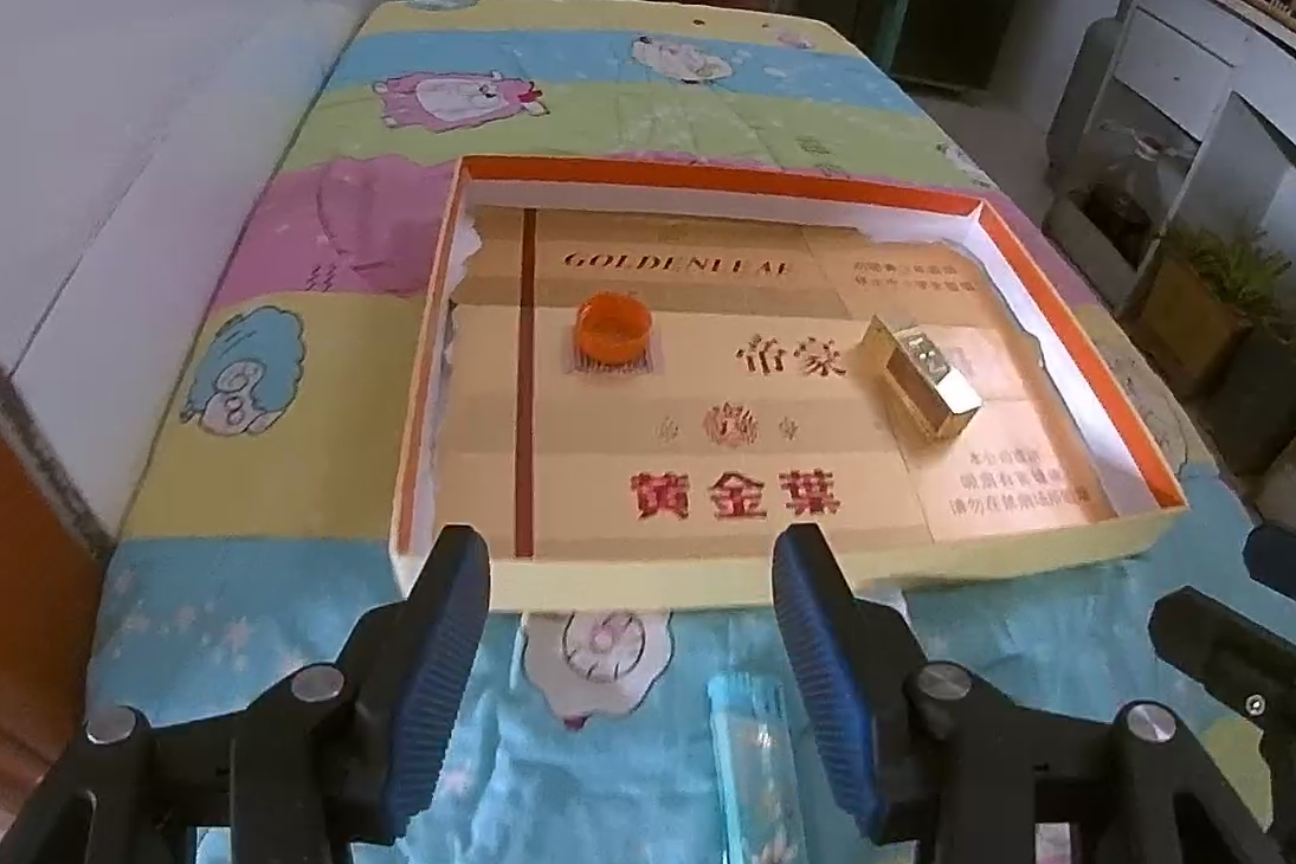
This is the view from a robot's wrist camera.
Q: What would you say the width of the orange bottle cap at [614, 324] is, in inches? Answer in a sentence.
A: I'd estimate 1.2 inches.
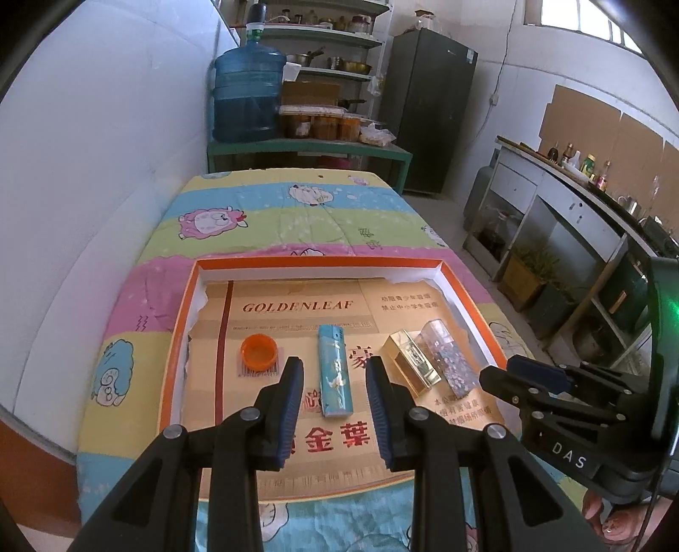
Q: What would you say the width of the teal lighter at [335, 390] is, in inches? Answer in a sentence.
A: I'd estimate 0.9 inches.
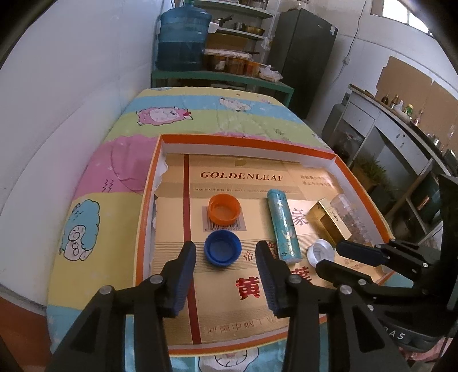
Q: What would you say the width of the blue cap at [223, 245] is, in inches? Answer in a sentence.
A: I'd estimate 1.2 inches.
